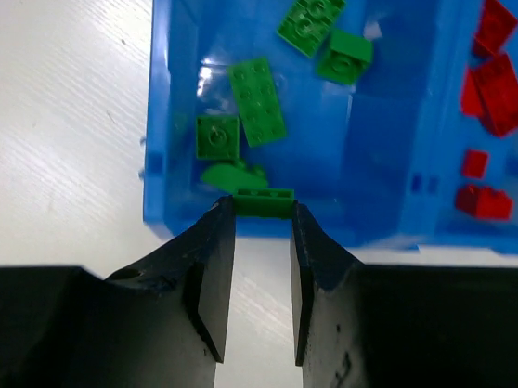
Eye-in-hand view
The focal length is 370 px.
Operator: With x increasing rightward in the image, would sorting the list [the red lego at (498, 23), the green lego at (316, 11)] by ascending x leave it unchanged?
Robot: no
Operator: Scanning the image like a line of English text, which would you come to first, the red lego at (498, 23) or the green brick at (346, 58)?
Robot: the green brick
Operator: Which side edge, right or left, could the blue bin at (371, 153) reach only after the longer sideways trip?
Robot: left
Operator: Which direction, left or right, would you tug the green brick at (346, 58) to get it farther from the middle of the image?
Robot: right
